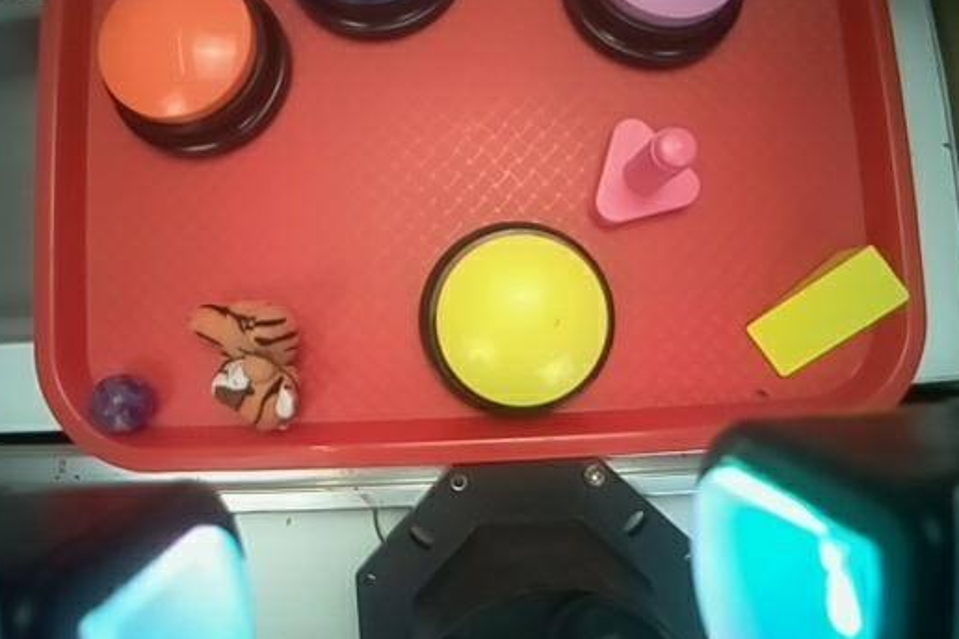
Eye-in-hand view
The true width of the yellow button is 8.0 cm.
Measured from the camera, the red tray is 28.6 cm away.
